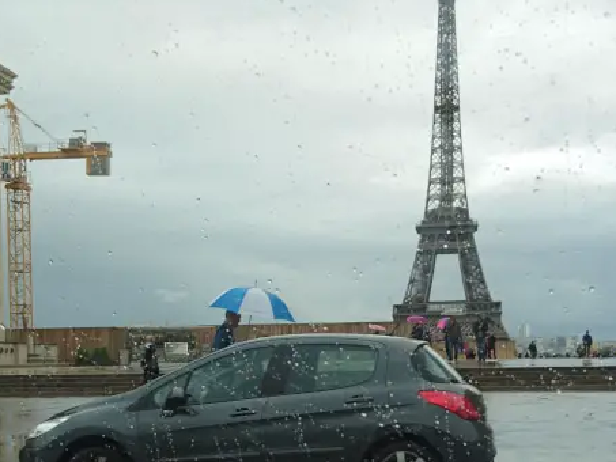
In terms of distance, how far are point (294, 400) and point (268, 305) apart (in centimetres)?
854

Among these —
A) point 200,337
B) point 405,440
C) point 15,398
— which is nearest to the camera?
point 405,440

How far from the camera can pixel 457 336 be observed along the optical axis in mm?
35269

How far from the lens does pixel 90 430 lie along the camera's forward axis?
27.9ft

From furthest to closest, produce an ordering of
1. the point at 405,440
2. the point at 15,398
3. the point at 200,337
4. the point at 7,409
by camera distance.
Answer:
the point at 200,337 > the point at 15,398 > the point at 7,409 > the point at 405,440

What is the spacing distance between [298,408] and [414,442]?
901 mm

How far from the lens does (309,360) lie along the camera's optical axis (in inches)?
338

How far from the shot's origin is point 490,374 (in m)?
26.4

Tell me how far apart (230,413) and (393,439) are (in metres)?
1.26

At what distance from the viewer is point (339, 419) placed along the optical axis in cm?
823

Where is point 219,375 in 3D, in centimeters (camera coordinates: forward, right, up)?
(872, -69, -114)

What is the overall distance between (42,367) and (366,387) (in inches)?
1515

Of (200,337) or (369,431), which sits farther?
(200,337)

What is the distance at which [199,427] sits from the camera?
27.6 ft

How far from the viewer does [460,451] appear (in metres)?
8.07

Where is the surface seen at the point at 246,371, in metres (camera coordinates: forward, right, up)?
(8.68, -0.48, -1.10)

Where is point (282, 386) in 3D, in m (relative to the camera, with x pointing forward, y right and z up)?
(8.50, -0.20, -1.20)

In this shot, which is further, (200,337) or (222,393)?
(200,337)

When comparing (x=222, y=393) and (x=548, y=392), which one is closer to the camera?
(x=222, y=393)

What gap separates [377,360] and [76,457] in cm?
242

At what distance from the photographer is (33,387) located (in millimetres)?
27877

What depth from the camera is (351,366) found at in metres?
8.50

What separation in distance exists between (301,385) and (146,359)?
1629 cm
